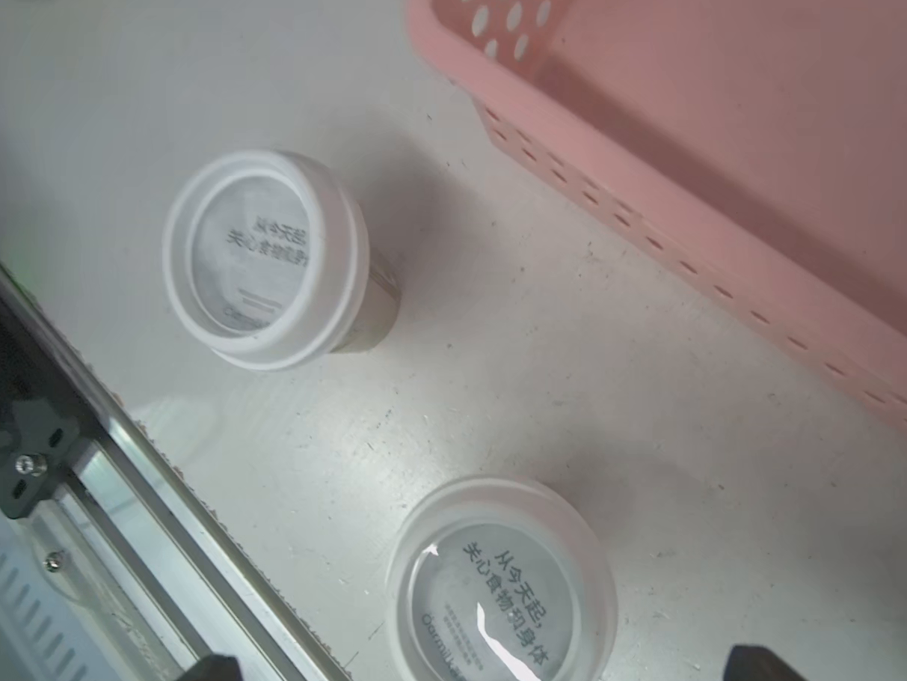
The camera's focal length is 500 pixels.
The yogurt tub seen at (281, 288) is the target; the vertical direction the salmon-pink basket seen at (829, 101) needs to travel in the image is down.
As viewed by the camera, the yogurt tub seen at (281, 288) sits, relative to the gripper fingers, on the left.
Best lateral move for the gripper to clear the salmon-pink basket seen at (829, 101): left.
